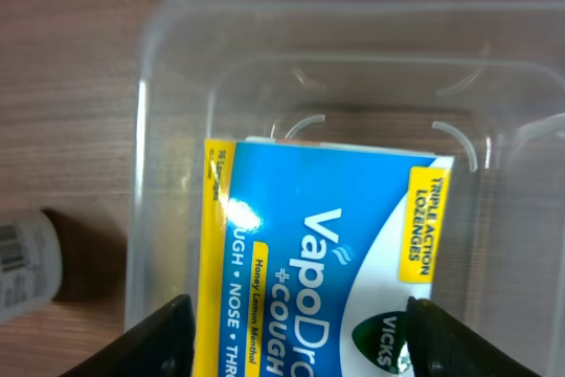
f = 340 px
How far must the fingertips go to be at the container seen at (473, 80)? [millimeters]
142
